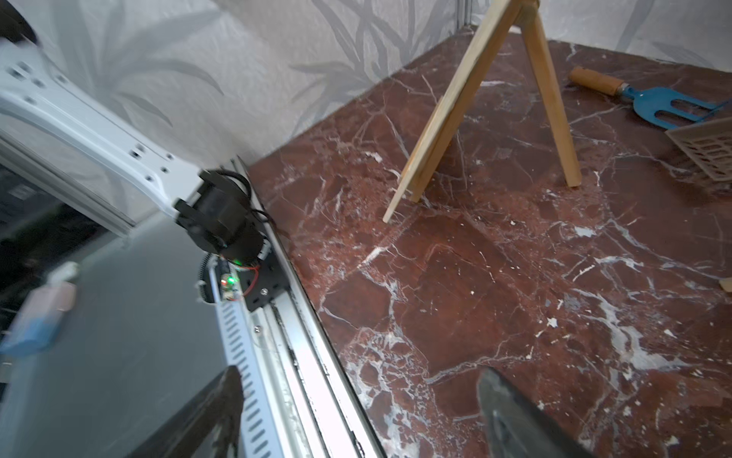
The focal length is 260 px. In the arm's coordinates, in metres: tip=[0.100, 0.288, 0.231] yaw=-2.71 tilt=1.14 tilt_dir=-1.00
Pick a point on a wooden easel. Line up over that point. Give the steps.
Wooden easel: at (555, 107)
Going straight down, the gripper lands at: (420, 421)
Error right in the picture ≈ 0.203 m
Error up in the picture ≈ 0.271 m
Picture right, in the arm's axes = (cos(yaw), sin(yaw)) = (cos(-2.71), sin(-2.71)) = (-0.908, -0.418)
Picture up, in the arm's axes = (-sin(yaw), cos(yaw)) = (0.418, -0.908)
Move = error right × picture right + error up × picture up = 0.203 × (-0.908, -0.418) + 0.271 × (0.418, -0.908) = (-0.071, -0.331) m
Goal = tip + move = (0.100, 0.288) + (-0.071, -0.331) = (0.029, -0.043) m
Length of the move = √((-0.071)² + (-0.331)²) = 0.339 m
Lined up to begin with (within 0.02 m)? 0.339 ≥ 0.02, so no
